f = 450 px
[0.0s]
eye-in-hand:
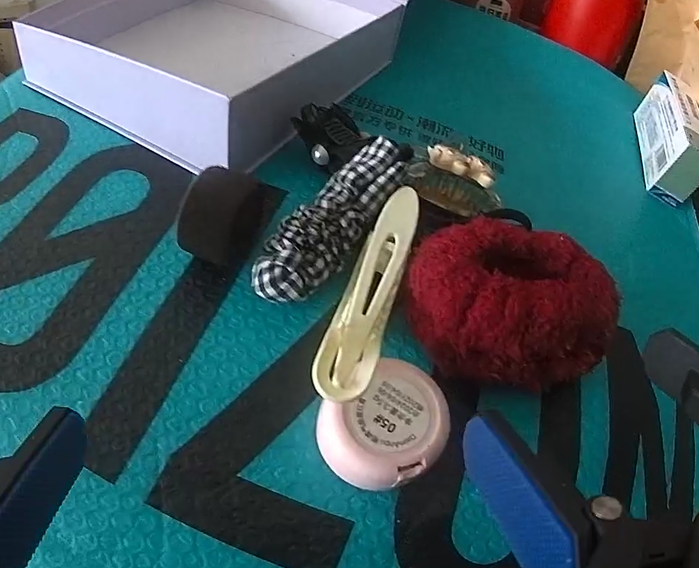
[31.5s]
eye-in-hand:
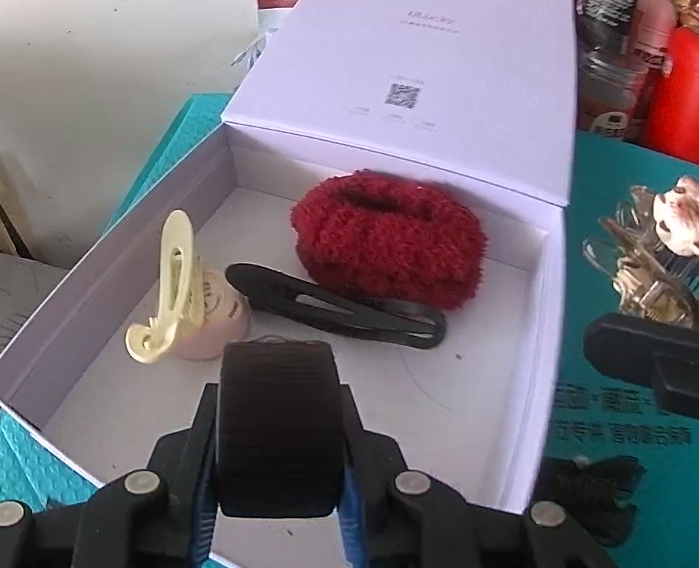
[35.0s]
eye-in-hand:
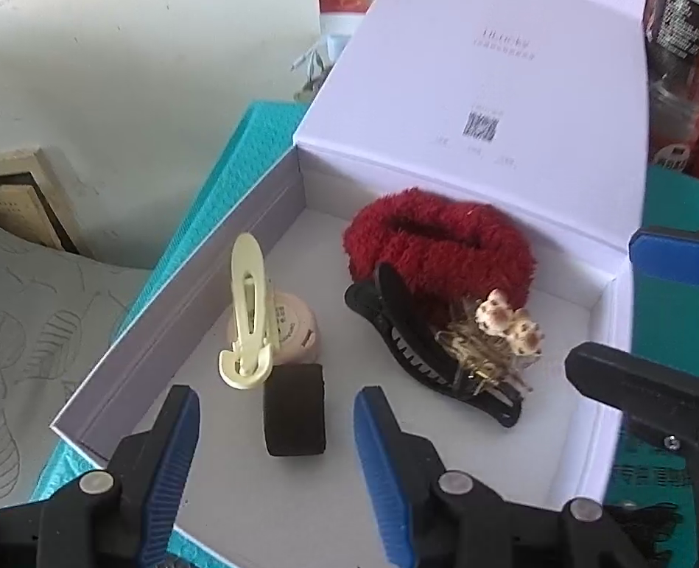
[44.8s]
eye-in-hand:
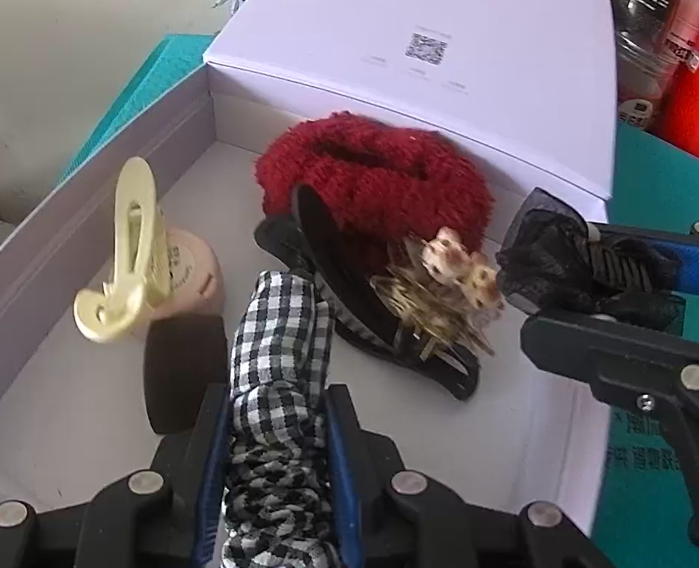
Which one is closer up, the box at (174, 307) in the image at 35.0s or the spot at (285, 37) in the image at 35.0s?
the box at (174, 307) in the image at 35.0s
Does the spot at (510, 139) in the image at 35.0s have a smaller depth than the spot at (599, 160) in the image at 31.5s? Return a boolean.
true
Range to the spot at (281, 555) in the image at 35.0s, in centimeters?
roughly 21.3 cm
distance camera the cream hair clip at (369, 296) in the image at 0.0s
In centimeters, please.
roughly 22.6 cm
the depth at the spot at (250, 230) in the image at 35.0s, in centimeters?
roughly 30.4 cm
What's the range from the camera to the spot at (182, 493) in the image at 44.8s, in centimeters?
roughly 6.9 cm
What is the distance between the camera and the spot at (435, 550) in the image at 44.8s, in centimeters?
roughly 6.1 cm
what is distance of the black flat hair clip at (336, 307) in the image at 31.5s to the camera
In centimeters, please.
roughly 27.4 cm
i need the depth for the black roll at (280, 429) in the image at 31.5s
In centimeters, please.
roughly 8.8 cm
